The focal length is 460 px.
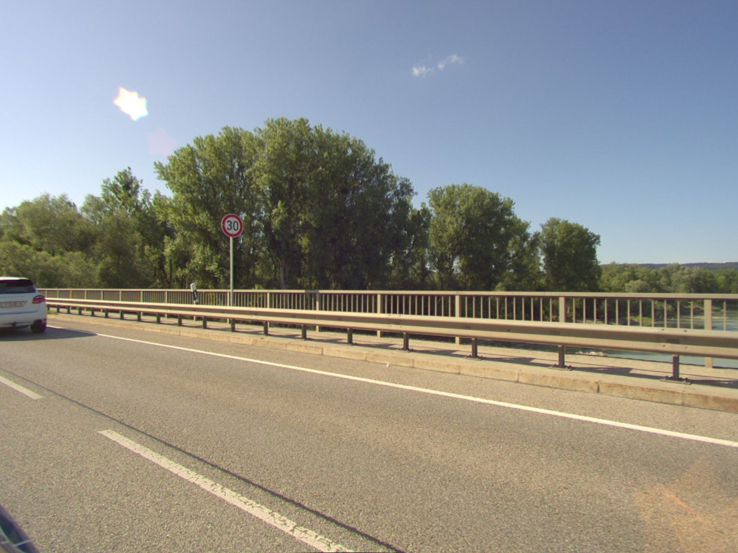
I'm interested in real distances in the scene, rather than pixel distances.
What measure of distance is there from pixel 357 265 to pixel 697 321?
70.1 m

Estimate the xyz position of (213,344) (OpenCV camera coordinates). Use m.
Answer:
(-3.60, 1.53, 10.52)

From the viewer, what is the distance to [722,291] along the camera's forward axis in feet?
21.0

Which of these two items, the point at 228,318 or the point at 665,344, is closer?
the point at 665,344

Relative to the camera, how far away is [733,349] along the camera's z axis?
5.18 meters

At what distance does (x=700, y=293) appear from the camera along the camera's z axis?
6536 mm

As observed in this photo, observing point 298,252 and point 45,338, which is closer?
point 45,338

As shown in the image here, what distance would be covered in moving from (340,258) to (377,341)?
68.7m

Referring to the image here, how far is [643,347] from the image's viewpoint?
5684 mm

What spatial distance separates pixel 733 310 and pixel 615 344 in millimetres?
1946

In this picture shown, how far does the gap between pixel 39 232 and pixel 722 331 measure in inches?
2589

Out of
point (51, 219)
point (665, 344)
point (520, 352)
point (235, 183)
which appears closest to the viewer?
point (665, 344)

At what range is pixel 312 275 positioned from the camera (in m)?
73.0

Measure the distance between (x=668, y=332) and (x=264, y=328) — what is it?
794 cm

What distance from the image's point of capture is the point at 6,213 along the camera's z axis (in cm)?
6919

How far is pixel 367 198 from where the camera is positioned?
73.7 m

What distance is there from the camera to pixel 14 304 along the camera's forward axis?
11.7 meters

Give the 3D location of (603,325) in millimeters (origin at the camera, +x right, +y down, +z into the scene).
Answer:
(2933, 599, 5919)

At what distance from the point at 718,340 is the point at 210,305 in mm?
12540

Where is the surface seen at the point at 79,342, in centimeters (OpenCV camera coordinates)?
(-747, 165, 1155)

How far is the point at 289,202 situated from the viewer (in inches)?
2824

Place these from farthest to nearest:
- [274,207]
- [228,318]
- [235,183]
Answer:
[235,183]
[274,207]
[228,318]
